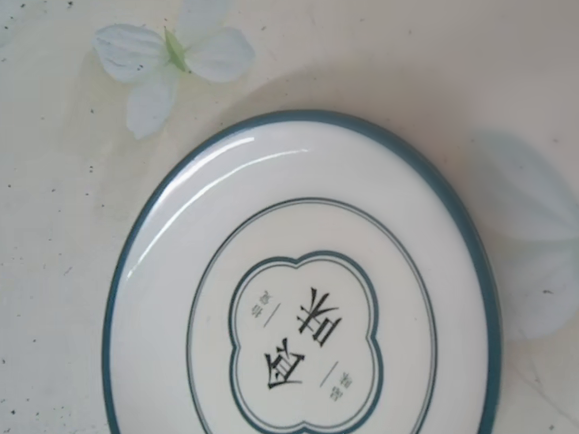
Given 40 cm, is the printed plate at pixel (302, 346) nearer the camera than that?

Yes.

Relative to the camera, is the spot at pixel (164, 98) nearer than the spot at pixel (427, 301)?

No.

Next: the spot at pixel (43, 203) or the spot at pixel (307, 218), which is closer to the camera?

The spot at pixel (307, 218).

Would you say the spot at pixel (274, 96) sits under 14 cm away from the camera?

No.

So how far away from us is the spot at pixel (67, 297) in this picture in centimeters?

~31.7 cm.

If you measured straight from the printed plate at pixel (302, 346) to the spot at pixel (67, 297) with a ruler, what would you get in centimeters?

~15.9 cm.

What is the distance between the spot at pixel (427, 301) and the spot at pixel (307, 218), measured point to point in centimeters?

~6.2 cm.

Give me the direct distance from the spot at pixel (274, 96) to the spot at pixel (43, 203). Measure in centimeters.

~16.4 cm.

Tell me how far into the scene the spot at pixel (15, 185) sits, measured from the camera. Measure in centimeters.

~35.3 cm.

